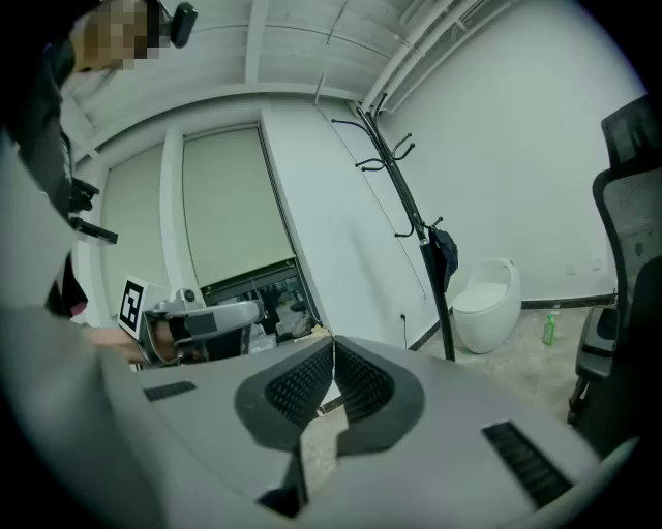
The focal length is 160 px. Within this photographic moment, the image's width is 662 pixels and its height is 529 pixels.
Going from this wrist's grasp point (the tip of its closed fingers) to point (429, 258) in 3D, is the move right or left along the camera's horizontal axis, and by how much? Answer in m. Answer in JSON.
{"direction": "right", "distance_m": 0.443}

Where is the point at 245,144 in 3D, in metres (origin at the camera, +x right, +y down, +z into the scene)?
(-0.828, -1.134, 1.189)

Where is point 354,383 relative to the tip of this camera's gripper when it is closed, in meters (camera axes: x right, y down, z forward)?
(0.020, 0.018, -0.030)

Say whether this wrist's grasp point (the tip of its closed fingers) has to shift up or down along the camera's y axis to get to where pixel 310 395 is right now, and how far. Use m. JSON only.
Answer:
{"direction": "down", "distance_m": 0.026}

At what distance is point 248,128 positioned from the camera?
1.22m

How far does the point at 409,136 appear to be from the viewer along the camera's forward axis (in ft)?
2.17

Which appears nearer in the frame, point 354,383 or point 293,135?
point 354,383

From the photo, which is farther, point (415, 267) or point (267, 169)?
point (415, 267)

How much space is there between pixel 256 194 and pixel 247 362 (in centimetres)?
139.3

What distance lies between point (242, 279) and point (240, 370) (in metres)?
1.23

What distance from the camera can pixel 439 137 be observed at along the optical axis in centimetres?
123.1

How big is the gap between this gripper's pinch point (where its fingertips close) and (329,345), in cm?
1.2

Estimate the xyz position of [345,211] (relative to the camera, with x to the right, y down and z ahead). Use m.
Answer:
(0.115, -0.402, 1.214)

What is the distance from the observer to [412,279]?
135.9cm

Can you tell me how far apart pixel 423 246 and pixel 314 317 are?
95.9 cm

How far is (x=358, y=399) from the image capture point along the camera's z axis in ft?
0.23

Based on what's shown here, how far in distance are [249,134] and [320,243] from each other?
1369mm

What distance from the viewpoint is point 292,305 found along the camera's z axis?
124.4 centimetres

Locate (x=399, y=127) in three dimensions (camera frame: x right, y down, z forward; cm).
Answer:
(88.0, -173.1, 155.9)

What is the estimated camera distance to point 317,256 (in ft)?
3.55

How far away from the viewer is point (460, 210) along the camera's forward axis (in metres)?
1.35

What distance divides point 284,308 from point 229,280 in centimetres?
49.3

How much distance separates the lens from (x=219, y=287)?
40.74 inches

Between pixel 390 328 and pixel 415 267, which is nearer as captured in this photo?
pixel 390 328

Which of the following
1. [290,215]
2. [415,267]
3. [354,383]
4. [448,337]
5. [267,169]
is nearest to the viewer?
[354,383]

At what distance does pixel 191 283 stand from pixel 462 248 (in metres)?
2.54

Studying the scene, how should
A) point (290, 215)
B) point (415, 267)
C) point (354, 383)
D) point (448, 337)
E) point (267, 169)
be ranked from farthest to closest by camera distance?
point (415, 267)
point (267, 169)
point (290, 215)
point (448, 337)
point (354, 383)
